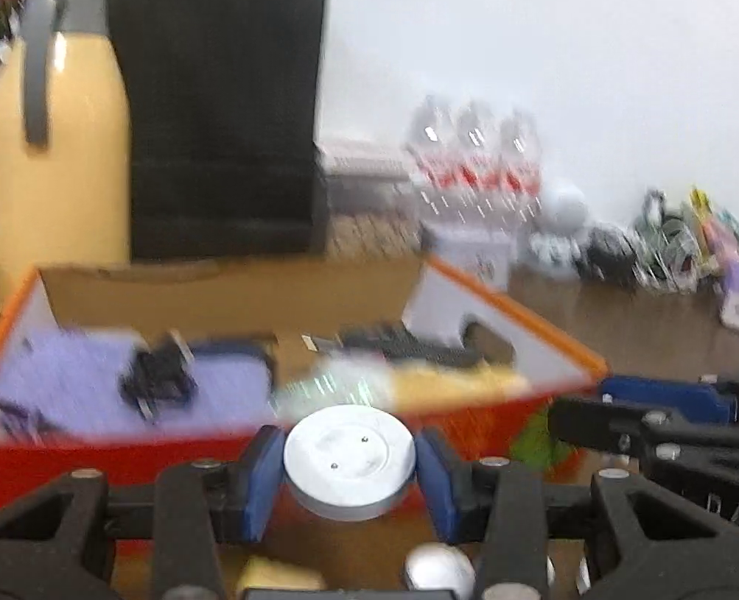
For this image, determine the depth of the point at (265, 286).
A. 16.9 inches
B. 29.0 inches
A
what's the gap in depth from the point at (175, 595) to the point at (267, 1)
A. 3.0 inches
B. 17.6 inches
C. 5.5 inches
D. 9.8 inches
B
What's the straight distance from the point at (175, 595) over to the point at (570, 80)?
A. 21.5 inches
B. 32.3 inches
B
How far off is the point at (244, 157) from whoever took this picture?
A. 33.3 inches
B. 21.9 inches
B
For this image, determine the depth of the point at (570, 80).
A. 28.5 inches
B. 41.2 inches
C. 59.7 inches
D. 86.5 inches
A
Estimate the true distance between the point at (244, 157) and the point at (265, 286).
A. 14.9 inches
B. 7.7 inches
B
